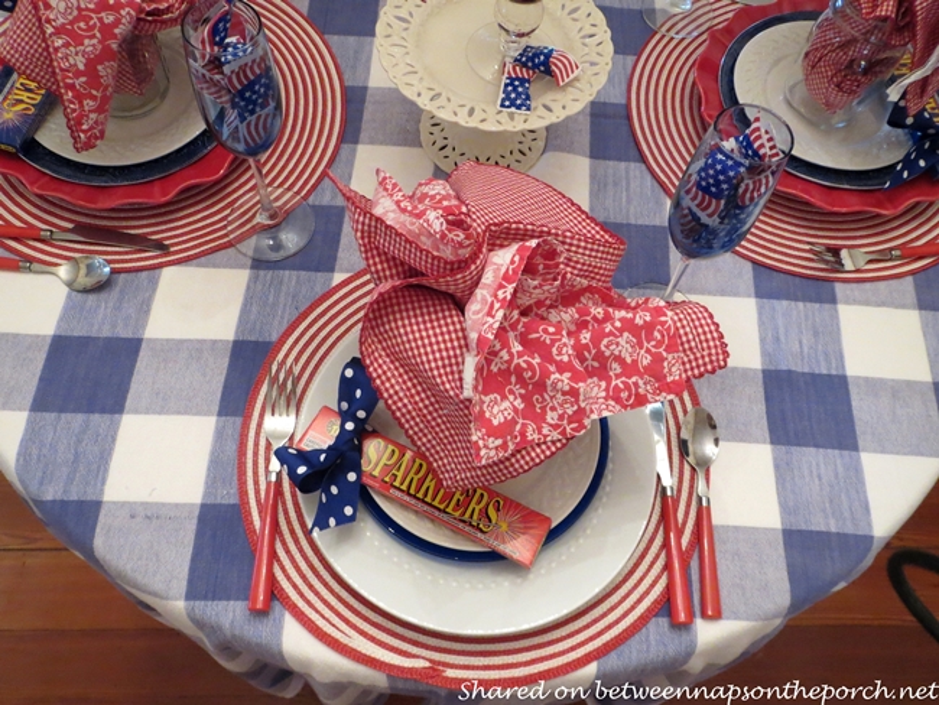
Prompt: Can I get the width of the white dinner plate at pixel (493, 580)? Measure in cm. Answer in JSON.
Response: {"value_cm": 26.2}

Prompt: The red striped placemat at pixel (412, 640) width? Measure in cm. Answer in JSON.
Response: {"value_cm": 33.7}

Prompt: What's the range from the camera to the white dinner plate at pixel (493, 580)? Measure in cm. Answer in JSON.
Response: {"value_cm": 78.9}

